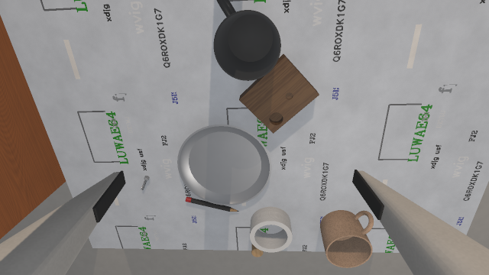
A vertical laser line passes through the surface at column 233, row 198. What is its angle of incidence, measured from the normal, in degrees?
About 34°.

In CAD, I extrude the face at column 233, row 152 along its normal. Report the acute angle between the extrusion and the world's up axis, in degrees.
About 0°.

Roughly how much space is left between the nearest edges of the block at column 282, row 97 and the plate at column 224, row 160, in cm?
About 3.4 centimetres.

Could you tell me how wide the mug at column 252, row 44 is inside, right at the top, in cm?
About 9.1 centimetres.

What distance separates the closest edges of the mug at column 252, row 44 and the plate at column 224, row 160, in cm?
About 12.2 centimetres.

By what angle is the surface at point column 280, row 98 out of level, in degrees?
About 0°.

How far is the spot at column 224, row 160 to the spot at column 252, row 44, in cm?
About 25.0 centimetres.

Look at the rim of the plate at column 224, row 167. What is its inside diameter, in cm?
About 19.7 centimetres.

